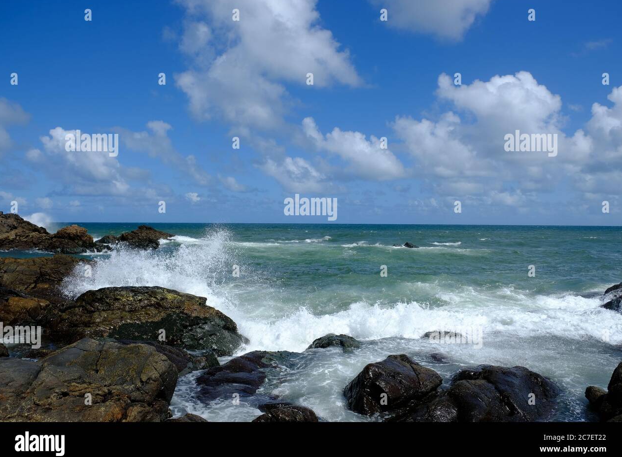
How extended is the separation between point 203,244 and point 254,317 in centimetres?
3285

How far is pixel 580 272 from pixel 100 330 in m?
31.3

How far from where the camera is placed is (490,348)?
38.3 ft

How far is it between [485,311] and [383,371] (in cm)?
1066

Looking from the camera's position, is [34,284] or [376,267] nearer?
[34,284]

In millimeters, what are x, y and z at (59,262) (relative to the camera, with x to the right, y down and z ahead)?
(-12885, 1761, 18851)

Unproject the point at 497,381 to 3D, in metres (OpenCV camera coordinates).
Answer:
(3.83, 3.14, 7.54)

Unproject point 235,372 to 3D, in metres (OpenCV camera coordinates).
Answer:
(-1.86, 3.57, 9.09)

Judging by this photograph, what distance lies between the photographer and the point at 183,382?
8547mm

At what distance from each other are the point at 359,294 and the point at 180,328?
1076cm

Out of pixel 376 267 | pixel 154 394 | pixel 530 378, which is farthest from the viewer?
pixel 376 267

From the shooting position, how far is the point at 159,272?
19.4 meters

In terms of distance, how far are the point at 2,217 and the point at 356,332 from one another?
47.6 m

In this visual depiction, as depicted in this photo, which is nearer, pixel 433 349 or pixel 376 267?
pixel 433 349

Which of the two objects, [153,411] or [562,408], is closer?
[153,411]

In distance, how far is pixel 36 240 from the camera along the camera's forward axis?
40.1 m

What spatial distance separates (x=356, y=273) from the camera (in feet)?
86.3

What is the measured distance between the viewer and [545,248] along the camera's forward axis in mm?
46927

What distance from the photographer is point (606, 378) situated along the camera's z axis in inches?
364

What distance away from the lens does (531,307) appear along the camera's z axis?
56.8 ft

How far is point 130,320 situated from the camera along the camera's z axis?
37.9 ft

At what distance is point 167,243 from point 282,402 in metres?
49.2

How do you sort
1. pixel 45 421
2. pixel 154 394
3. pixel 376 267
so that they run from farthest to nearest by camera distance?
pixel 376 267 → pixel 154 394 → pixel 45 421
